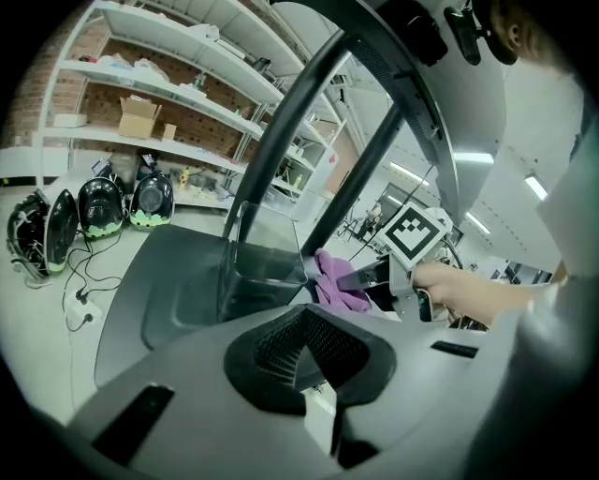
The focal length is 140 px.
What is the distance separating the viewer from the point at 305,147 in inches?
91.39

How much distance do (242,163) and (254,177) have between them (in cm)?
209.1

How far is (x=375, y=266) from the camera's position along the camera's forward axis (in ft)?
0.611

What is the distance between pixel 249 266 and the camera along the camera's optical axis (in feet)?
0.356

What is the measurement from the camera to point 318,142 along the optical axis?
2.154 m

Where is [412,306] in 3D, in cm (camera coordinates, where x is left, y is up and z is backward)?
(-13.6, -8.8, -13.9)

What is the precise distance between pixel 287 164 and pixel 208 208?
1628 millimetres

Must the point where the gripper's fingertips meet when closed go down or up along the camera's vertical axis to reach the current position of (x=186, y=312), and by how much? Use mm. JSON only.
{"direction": "down", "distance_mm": 28}

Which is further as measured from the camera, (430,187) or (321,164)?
(430,187)

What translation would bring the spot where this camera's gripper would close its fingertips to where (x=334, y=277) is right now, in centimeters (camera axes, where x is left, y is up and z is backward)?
(-5.1, -2.5, -14.5)

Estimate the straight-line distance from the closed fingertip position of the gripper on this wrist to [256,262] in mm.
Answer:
56

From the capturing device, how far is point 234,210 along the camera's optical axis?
0.794 feet

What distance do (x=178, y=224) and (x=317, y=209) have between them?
2.842m

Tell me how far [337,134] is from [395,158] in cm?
298.4

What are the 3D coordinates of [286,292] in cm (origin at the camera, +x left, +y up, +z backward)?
(1.4, -5.1, -12.3)

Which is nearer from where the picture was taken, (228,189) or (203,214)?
(203,214)

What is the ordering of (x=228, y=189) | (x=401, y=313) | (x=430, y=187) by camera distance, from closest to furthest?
(x=401, y=313) → (x=228, y=189) → (x=430, y=187)

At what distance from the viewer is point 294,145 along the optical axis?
189.9 cm

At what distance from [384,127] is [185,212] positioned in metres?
1.700

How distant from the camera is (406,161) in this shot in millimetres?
3365

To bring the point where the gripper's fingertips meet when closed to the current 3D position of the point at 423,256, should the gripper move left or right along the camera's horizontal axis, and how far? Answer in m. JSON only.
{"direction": "right", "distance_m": 0.131}

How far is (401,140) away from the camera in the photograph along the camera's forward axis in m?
2.623

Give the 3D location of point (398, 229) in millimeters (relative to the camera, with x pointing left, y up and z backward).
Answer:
(-123, 9, -163)

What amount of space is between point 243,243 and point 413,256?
0.601 ft

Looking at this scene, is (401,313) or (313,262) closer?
(401,313)

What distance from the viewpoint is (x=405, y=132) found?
227.6 cm

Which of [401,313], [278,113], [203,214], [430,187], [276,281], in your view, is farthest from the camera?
[430,187]
